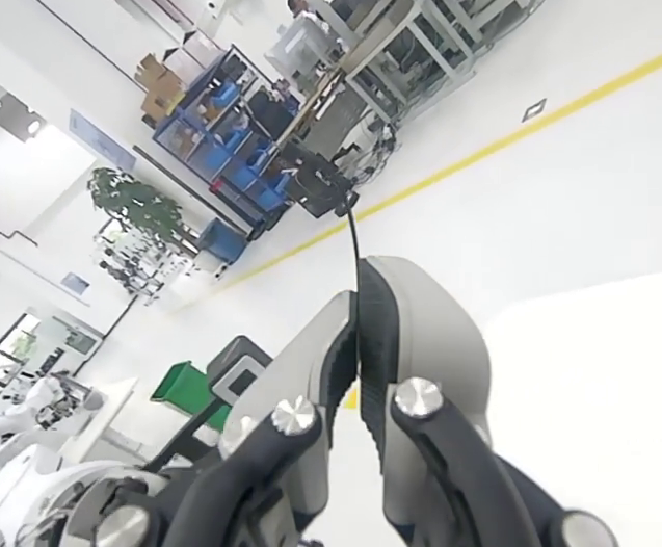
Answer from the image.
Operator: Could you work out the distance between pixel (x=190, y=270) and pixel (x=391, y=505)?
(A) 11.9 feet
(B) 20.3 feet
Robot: B
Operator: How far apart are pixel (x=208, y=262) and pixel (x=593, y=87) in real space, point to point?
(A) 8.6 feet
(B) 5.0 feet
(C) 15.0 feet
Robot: C
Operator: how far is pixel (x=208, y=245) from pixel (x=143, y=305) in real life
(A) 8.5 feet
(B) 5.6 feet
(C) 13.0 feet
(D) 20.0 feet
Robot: B
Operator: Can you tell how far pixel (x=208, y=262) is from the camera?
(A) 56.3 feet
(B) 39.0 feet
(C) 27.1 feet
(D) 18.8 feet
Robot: D
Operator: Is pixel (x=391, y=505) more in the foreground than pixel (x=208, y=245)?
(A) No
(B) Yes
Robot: B
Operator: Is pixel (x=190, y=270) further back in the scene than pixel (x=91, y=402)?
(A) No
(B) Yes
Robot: B
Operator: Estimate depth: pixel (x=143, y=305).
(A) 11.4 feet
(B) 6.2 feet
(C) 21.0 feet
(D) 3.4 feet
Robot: C
